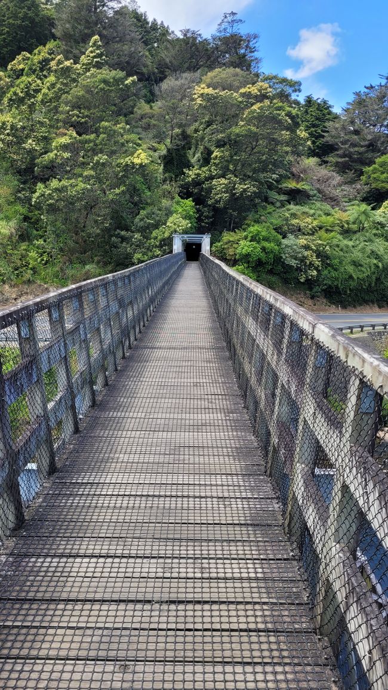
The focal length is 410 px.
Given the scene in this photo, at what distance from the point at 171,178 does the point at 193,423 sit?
34.6 meters

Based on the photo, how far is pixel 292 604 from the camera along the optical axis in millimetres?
2117

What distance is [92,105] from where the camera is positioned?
22609 millimetres

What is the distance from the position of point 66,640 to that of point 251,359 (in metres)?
2.96

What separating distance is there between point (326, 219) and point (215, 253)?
28.5 feet

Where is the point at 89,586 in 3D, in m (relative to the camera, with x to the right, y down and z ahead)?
(-0.56, 1.29, 2.19)

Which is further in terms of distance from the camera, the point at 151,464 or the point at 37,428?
the point at 151,464

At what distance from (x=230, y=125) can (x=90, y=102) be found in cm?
1337

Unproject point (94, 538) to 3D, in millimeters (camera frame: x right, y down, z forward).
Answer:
(-616, 1201, 2543)

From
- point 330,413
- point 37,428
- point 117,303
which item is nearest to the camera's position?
point 330,413

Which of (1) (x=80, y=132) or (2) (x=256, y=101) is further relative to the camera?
(2) (x=256, y=101)

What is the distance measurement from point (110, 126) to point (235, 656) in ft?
78.7

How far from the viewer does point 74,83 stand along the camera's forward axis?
74.5 ft

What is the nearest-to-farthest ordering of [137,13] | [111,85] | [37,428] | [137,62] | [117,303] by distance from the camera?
[37,428] < [117,303] < [111,85] < [137,62] < [137,13]

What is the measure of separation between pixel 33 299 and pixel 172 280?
1647cm

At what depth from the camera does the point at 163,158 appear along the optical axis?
35.2 meters

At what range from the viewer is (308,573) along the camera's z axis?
2.24 metres

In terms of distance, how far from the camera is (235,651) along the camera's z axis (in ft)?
6.14

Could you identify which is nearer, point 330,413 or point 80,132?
point 330,413

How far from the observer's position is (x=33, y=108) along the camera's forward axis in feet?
75.9

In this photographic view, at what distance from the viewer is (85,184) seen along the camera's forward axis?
66.2 ft

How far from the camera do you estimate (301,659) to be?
183 cm

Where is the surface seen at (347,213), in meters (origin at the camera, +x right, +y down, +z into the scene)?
(12.12, -10.37, 32.47)
